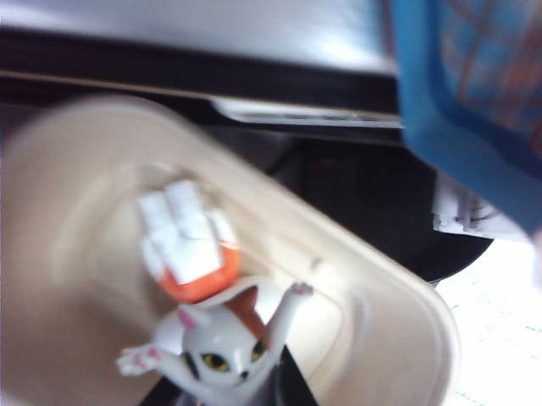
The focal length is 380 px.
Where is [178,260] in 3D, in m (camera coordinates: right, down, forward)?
(-0.041, 0.025, 0.163)

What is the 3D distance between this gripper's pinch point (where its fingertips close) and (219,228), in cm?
7.9

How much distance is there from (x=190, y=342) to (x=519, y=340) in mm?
206

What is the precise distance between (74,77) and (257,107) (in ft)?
0.14

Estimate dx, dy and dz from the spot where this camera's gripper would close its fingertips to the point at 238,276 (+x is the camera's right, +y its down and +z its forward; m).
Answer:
(-0.009, -0.001, 0.092)

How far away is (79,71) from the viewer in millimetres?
75

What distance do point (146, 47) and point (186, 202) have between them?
0.318 feet

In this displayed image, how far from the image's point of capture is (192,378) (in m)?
0.08

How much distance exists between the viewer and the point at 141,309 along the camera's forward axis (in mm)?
183

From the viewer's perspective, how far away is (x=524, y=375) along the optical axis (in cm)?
21.6

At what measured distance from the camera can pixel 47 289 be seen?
0.535 feet

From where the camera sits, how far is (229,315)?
8.7 centimetres

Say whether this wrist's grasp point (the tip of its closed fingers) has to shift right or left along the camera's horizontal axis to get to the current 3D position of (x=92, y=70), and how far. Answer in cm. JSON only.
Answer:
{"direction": "left", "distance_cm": 2.7}

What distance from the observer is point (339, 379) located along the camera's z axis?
0.19m

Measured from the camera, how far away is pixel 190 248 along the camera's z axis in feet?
0.54

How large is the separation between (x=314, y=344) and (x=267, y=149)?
100mm

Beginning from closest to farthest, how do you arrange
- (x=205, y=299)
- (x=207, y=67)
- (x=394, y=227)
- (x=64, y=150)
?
1. (x=207, y=67)
2. (x=64, y=150)
3. (x=205, y=299)
4. (x=394, y=227)

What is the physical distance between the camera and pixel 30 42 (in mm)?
73

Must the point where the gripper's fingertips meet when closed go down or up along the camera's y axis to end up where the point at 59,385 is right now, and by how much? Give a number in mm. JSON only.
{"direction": "down", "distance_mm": 32}

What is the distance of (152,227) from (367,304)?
10.9cm

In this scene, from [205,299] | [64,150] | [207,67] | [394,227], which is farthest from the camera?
[394,227]

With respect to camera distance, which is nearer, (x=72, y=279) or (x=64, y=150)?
(x=64, y=150)

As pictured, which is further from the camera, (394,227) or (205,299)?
(394,227)

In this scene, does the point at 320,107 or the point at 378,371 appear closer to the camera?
the point at 320,107

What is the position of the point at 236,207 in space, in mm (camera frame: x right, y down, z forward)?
(-18, 3, 179)

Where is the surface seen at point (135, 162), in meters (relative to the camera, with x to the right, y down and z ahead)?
(-0.063, -0.018, 0.173)

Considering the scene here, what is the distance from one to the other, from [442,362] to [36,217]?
170 mm
